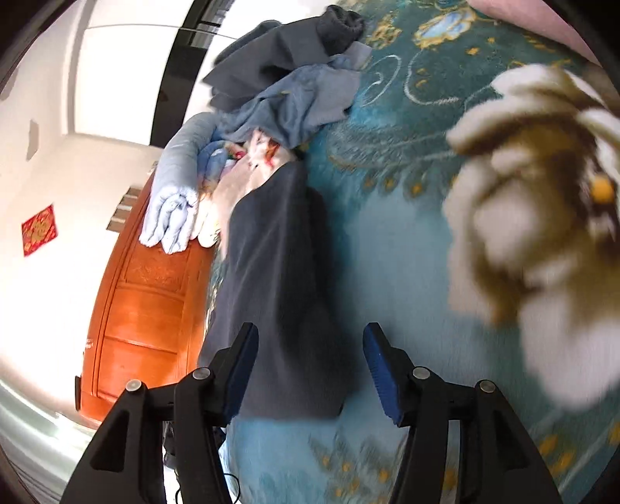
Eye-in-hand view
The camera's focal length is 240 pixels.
Locate a printed cream garment and estimate the distance from the camera (inches).
(259, 159), 13.1 inches

Is the point at (202, 439) located more distant from the camera compared to the point at (125, 150)?
No

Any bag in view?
No

At which pixel can you see an orange wooden headboard, and how far away, in inches?
(143, 310), 35.9 inches

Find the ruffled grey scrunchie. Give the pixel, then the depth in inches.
Not in view

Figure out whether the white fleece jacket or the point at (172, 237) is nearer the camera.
Not in this picture

